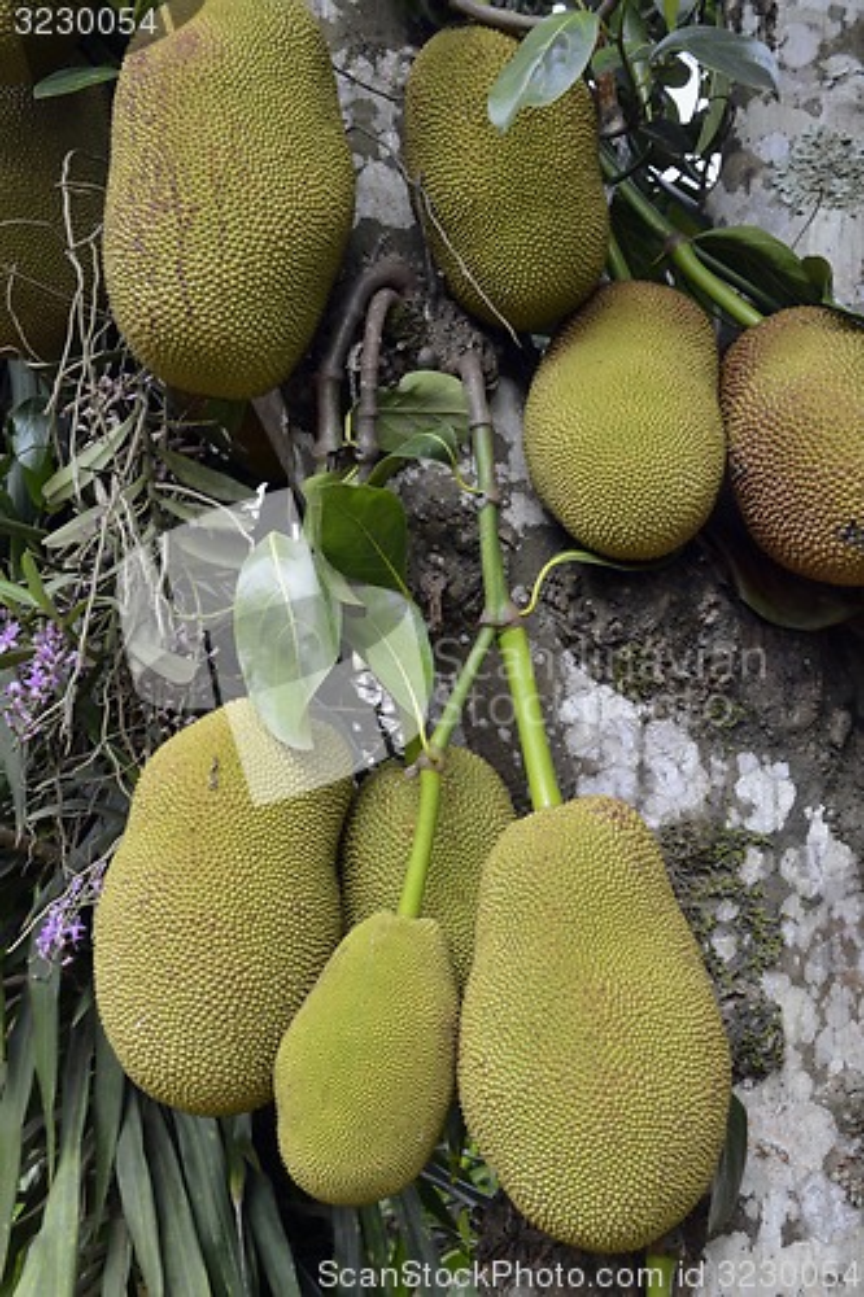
Depth-wise, how much farther is the branch located at (341, 348) than the cluster of jackfruit located at (390, 987)? Measure in m. Just the number.
0.33
How far from the camera would you say the jackfruit located at (590, 1031) is? Measure in m. Just the number.
1.76
From this vantage point, how far off is the green leaf located at (284, 634)? Measure in m. Just the number.
1.95
Estimate depth: the jackfruit stem located at (502, 600). Measure in m. Just the number.
2.01
What's the depth to the spot at (587, 758)? Measure in m. Just the number.
2.02
need distance the jackfruit located at (590, 1031) to the jackfruit stem located at (502, 600)
Measure in m. Just the number.
0.41
